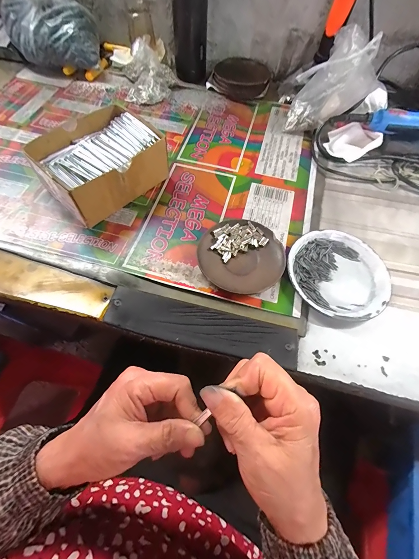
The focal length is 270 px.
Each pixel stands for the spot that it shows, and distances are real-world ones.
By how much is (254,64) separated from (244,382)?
661 millimetres

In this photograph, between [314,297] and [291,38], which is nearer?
[314,297]

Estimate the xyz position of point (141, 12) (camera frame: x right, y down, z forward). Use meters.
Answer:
(-0.135, -0.525, 0.524)

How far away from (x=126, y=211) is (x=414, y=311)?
0.422 meters

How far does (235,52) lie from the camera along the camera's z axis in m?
0.564

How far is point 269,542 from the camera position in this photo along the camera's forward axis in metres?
0.190

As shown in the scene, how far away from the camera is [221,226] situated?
14.78 inches

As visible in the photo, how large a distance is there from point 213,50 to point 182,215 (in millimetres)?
424

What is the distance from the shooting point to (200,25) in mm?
506

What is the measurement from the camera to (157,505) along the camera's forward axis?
0.300m

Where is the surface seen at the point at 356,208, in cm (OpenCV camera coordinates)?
(23.6, -11.4, 42.8)

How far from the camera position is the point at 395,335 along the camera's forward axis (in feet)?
1.093

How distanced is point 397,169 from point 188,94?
1.398ft

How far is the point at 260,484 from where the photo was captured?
16.5cm

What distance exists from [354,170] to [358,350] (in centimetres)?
32.3

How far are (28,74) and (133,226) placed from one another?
1.531 feet

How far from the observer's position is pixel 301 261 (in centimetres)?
36.4

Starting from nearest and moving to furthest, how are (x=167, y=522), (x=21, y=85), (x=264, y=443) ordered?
(x=264, y=443) < (x=167, y=522) < (x=21, y=85)

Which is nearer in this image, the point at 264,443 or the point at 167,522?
the point at 264,443

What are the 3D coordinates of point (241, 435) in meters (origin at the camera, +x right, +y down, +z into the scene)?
(0.020, 0.099, 0.169)

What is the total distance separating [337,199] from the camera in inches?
17.18

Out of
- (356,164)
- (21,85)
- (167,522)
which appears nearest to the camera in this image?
(167,522)

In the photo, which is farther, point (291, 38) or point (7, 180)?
point (291, 38)
